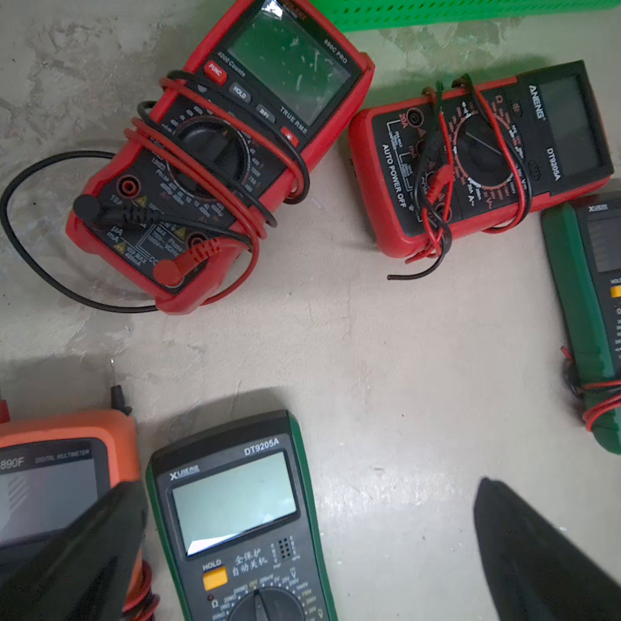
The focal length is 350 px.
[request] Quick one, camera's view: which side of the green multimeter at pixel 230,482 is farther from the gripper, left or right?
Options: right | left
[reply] left
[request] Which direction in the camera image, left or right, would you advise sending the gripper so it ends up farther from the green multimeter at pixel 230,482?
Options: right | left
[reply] right
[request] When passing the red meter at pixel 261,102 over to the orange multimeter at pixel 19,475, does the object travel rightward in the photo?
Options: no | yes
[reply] no
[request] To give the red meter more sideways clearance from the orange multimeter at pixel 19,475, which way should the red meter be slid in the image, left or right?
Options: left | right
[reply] right
